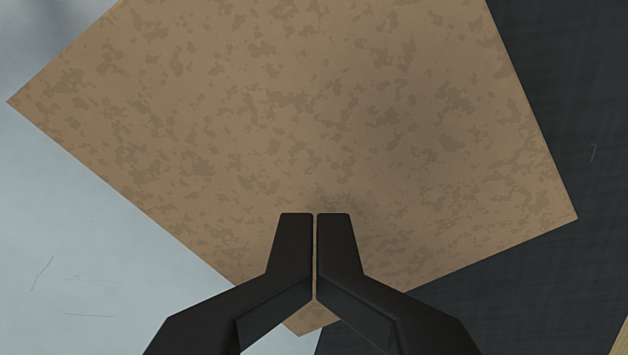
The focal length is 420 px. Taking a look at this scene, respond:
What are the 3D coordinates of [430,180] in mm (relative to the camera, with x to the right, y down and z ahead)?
(40, 1, 143)

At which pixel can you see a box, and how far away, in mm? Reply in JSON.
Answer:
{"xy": [308, 129], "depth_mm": 131}

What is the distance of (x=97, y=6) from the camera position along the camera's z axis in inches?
5.30

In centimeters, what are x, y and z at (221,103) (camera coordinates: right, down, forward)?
(-2.8, -2.2, 12.5)

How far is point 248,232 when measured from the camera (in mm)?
156

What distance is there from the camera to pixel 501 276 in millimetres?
216

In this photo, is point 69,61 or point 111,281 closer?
point 69,61

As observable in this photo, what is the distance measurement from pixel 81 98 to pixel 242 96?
47 mm

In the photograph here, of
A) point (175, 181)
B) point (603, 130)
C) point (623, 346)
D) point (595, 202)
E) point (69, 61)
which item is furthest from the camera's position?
point (623, 346)

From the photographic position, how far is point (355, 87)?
0.403 feet

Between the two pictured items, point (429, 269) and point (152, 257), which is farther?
point (152, 257)

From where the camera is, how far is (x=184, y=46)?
115 millimetres

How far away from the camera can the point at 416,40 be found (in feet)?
0.38

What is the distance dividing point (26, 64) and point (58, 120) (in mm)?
36

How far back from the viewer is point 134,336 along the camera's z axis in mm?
240

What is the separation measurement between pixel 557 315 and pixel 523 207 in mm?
124

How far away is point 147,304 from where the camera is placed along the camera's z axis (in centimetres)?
22.3

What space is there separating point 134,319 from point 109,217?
0.07m
